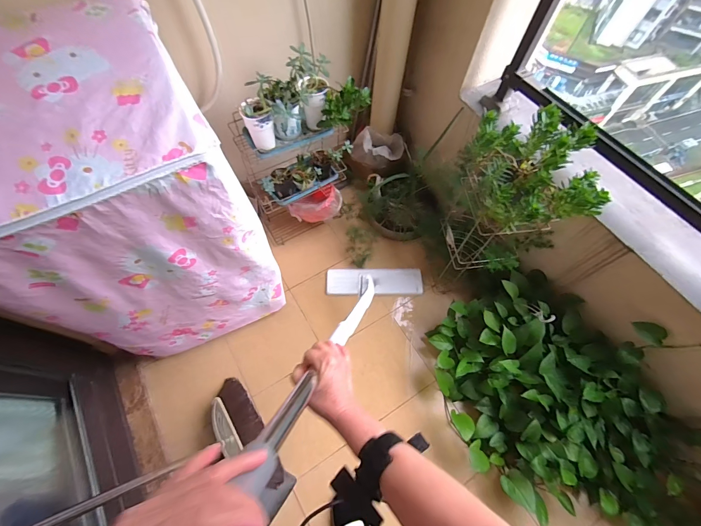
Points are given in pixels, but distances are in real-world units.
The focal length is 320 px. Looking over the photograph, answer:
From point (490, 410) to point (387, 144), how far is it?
1.088 metres

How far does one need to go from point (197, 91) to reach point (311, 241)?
0.673 metres

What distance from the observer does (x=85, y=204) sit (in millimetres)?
525

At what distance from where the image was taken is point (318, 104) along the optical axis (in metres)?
0.922

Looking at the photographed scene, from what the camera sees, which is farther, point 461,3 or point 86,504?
point 461,3

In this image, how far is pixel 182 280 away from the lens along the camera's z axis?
0.790 m

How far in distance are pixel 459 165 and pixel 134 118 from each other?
960 millimetres

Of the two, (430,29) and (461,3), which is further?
(430,29)

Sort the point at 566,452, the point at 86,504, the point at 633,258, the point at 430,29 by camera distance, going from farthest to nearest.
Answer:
the point at 430,29 > the point at 566,452 > the point at 633,258 > the point at 86,504

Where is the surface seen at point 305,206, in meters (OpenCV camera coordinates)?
(-0.172, -0.214, 1.210)

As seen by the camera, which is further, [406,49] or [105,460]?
[406,49]

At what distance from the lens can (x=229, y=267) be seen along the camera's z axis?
2.805ft

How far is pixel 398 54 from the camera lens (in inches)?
42.73

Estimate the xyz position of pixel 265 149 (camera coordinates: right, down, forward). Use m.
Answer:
(-0.250, -0.336, 0.935)

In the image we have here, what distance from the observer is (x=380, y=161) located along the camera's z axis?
4.529ft

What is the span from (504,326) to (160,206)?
0.997 m

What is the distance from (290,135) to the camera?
0.979 meters

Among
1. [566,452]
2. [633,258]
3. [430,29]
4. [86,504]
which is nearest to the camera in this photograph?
[86,504]

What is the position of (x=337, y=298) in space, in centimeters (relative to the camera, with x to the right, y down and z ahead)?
(-5.0, 14.0, 125.7)

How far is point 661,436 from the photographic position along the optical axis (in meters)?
0.928

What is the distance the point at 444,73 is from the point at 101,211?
3.578 ft

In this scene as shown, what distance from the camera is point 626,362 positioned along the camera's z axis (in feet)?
2.999

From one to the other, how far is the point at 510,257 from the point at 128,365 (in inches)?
52.81
